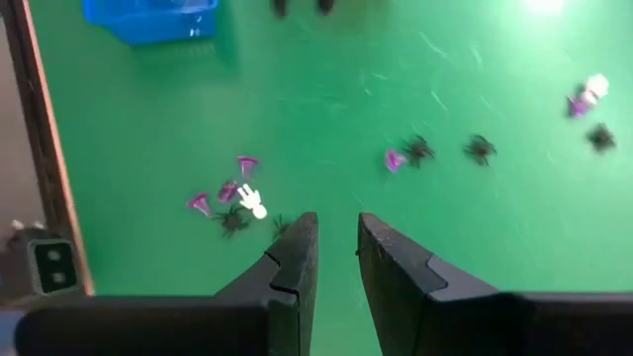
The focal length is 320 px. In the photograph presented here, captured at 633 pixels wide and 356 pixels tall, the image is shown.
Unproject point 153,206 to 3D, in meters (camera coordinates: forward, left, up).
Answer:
(0.298, 0.149, -0.027)

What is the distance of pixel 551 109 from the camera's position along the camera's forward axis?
354mm

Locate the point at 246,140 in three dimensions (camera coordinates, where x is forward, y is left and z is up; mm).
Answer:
(317, 67, 36)

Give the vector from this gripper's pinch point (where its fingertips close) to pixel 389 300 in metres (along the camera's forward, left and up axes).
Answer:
(-0.032, -0.007, -0.011)

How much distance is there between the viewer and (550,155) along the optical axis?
34.3cm

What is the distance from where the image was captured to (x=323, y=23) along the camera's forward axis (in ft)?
1.147

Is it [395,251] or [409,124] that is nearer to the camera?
[395,251]

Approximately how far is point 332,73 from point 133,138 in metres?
0.209

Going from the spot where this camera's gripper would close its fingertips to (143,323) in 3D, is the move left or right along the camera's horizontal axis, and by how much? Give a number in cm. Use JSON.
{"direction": "left", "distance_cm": 2.9}

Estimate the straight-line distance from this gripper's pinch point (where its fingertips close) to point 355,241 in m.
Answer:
0.205

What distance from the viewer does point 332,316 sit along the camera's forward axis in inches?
11.50

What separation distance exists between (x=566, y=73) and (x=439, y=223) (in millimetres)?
237

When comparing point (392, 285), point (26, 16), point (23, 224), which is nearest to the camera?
point (392, 285)

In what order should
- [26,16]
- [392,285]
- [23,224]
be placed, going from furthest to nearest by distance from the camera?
[26,16], [23,224], [392,285]

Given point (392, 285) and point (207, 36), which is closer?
point (392, 285)

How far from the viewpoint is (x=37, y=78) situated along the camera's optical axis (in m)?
0.311

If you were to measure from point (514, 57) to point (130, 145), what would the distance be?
0.422m

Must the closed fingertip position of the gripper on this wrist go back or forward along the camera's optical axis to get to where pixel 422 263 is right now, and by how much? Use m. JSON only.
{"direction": "back", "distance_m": 0.039}

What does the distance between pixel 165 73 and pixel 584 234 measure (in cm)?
45.9

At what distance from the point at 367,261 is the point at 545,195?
1.084 feet

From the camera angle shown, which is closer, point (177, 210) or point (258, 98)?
point (177, 210)

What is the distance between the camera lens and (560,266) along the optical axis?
320 millimetres

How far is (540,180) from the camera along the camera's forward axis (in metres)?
0.336

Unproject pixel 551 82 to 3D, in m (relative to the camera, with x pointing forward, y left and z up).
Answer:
(0.360, -0.268, 0.107)

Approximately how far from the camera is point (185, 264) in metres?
0.290

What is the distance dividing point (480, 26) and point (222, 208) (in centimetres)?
34.9

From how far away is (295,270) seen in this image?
0.067 metres
